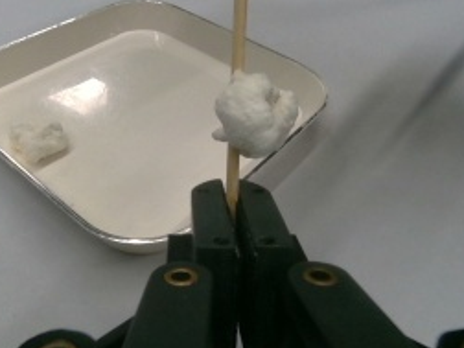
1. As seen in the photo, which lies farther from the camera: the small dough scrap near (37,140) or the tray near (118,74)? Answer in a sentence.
Of the small dough scrap near (37,140) and the tray near (118,74), the one with the larger depth is the tray.
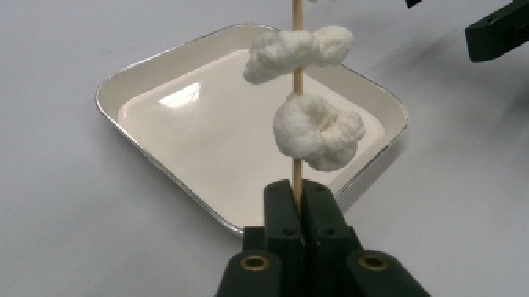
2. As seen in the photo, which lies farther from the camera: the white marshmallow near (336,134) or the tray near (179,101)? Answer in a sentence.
Of the white marshmallow near (336,134) and the tray near (179,101), the one with the larger depth is the tray.
